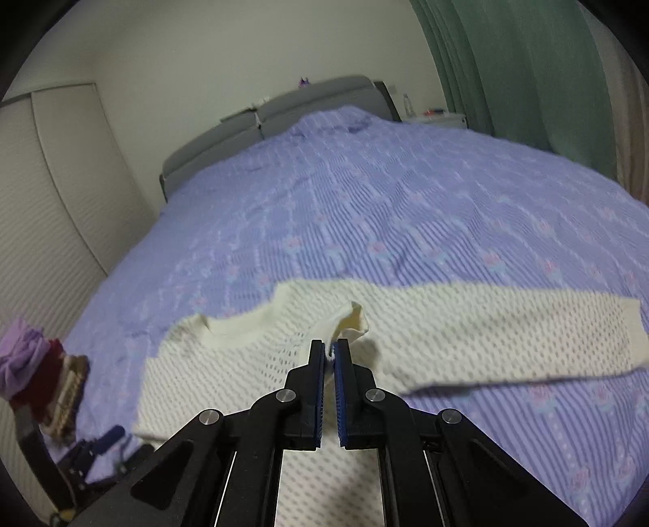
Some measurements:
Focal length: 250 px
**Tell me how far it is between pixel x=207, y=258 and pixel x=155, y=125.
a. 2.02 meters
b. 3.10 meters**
a

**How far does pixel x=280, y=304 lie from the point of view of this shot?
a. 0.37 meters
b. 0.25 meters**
b

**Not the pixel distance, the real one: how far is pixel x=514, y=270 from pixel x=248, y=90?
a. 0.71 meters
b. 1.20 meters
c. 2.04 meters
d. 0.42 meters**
c

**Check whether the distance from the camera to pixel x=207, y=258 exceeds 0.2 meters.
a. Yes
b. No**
a

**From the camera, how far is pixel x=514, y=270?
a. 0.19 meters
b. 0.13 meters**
a

